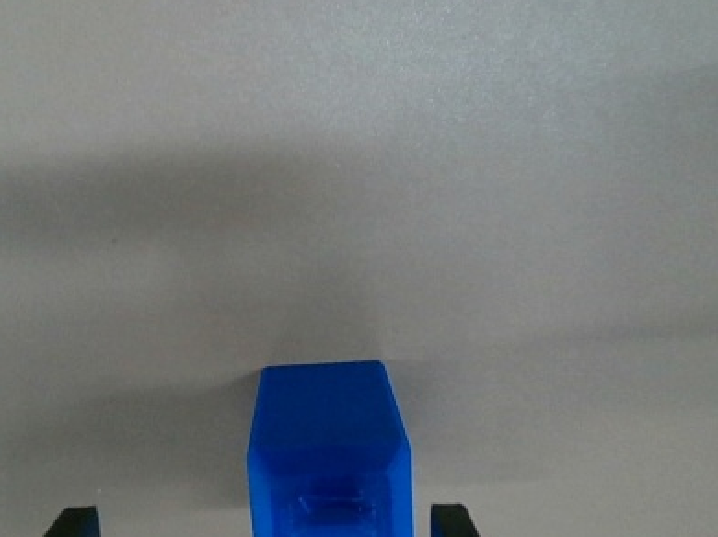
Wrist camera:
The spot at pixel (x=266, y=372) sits 25 cm from the camera.
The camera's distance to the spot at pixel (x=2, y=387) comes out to 25 cm.
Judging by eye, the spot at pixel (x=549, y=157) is 25 cm from the camera.
